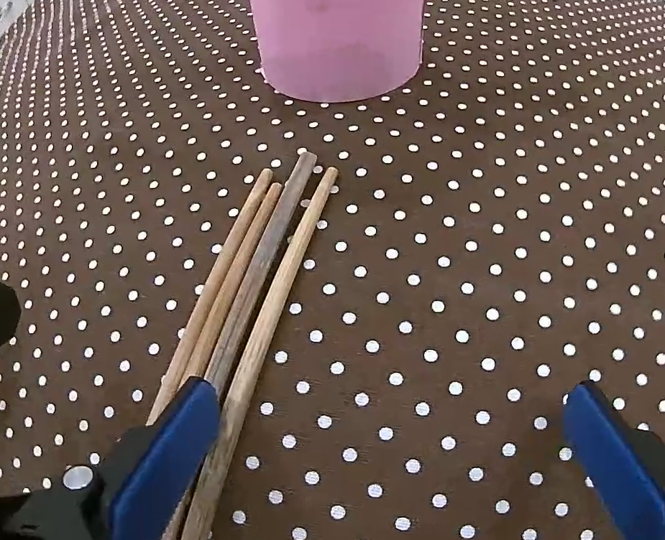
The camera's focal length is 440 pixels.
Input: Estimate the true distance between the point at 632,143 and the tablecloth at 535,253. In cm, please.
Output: 8.5
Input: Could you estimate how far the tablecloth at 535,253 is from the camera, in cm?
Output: 13.5
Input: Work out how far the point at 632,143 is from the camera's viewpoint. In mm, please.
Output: 158
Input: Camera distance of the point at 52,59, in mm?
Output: 257
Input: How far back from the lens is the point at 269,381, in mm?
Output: 124
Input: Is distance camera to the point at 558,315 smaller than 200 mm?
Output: Yes.
